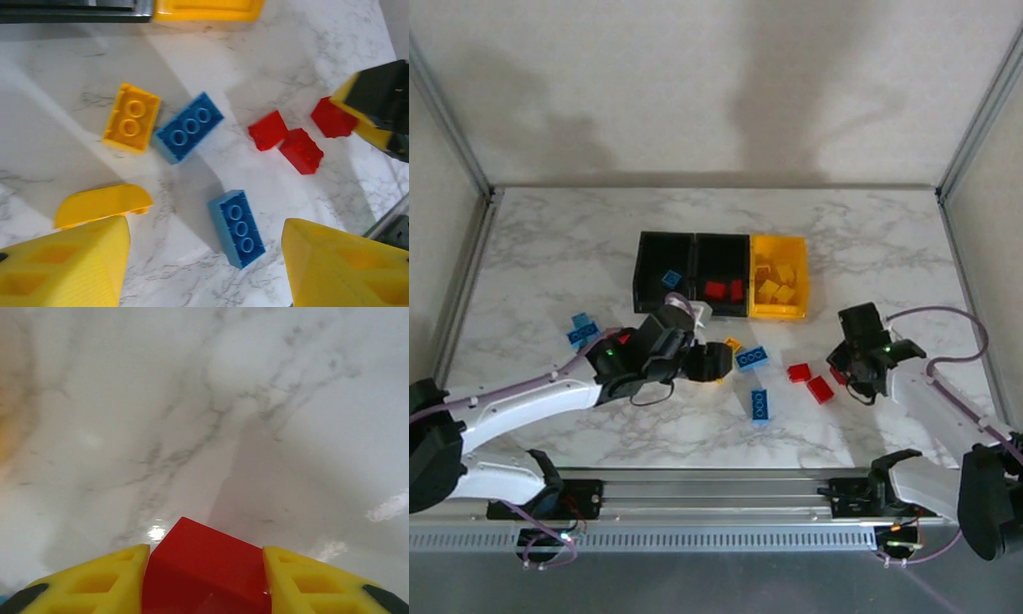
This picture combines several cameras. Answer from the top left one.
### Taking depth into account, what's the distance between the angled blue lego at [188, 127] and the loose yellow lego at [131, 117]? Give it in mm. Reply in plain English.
Around 49mm.

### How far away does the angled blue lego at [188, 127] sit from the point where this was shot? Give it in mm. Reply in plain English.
Somewhere near 217mm.

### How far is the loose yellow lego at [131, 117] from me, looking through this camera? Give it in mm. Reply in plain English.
192mm or so.

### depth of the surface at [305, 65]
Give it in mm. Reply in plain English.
It's about 336mm away.

